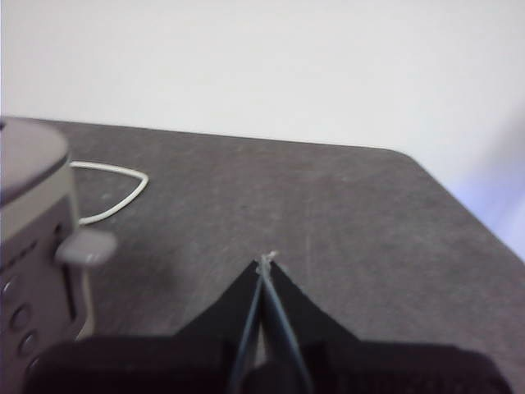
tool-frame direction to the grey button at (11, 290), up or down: Down.
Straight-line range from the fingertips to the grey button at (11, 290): 0.14 m.
